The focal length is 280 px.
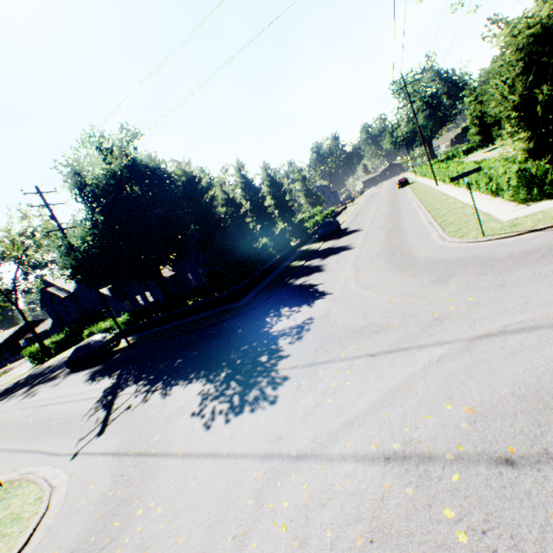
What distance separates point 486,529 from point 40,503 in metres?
8.95

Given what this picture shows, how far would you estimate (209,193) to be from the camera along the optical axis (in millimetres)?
20719

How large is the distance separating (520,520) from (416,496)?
99cm

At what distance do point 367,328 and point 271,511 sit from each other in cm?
499

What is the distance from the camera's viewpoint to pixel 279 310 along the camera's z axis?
1280 cm

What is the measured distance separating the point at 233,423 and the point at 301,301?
702 cm

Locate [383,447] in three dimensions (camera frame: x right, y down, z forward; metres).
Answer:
(1.62, 2.59, 4.20)

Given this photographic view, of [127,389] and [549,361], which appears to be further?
[127,389]

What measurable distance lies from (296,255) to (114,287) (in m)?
27.5

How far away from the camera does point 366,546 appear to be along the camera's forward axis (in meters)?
3.14

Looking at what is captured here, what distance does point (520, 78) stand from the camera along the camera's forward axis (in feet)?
26.3

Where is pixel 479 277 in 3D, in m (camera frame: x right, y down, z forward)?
(5.69, 0.04, 7.76)

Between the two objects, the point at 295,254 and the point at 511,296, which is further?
the point at 295,254

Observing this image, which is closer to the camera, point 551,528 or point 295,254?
point 551,528

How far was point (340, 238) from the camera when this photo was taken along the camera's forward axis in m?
25.1

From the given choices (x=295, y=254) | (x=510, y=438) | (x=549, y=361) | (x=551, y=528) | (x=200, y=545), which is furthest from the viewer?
(x=295, y=254)

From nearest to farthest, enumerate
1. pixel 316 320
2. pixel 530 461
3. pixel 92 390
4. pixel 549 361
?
pixel 530 461
pixel 549 361
pixel 316 320
pixel 92 390

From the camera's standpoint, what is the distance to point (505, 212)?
1190 cm

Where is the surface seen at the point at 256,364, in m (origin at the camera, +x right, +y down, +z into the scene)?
(-0.64, 2.75, 8.67)

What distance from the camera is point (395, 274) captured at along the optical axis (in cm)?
1080

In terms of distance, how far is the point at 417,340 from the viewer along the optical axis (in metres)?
6.31

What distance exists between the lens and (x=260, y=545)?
3633 millimetres

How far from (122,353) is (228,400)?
591 inches
